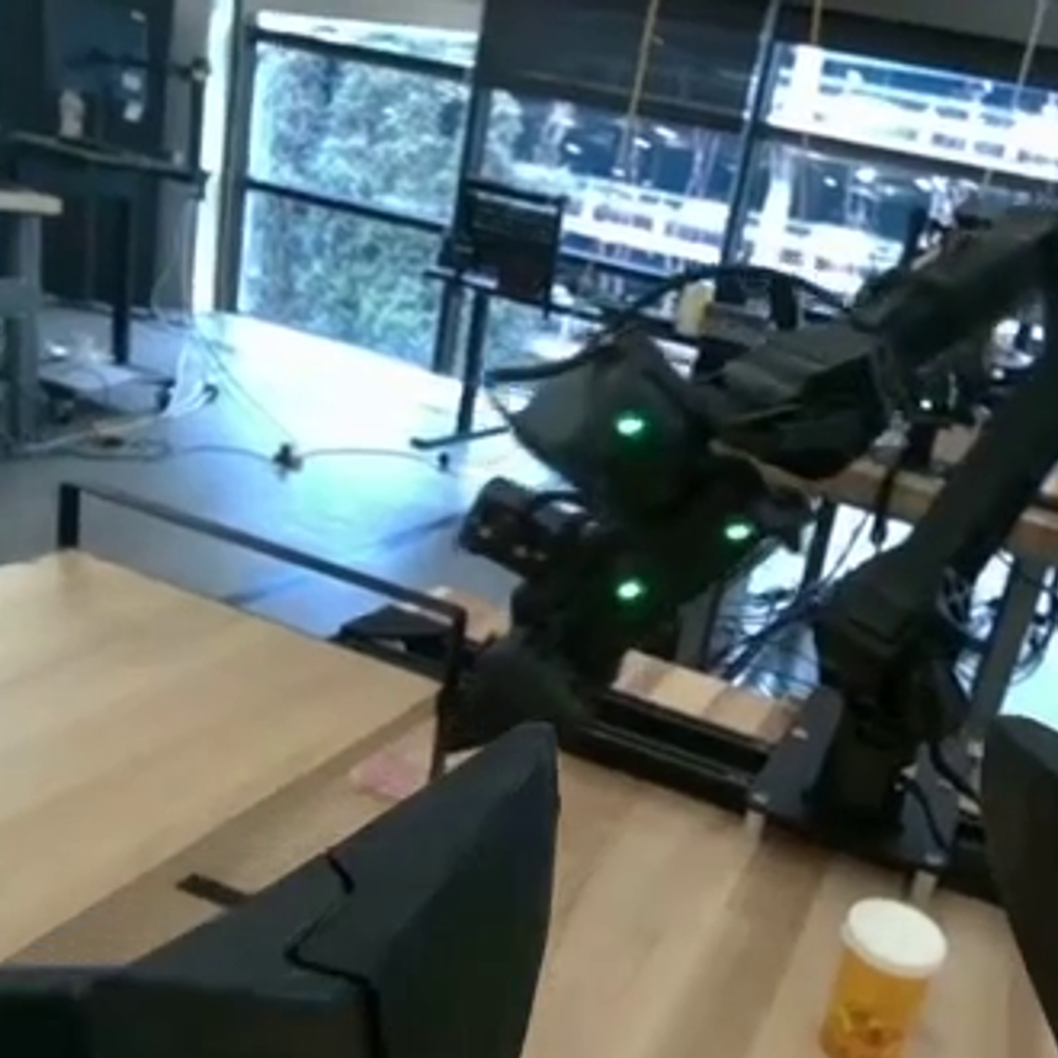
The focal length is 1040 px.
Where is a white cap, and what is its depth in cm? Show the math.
Position in the image: (896, 934)
Edge pixels: (848, 914), (940, 960)
Size in pixels = √((940 - 848)² + (960 - 914)²) = 103 px
Physical size ≈ 4.4 cm
Distance = focal length · physical size / size in pixels = 1040 · 4.4 / 103 = 44.4 cm
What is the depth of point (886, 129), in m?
4.082
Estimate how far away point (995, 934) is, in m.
0.596
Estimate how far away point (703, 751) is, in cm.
71.4
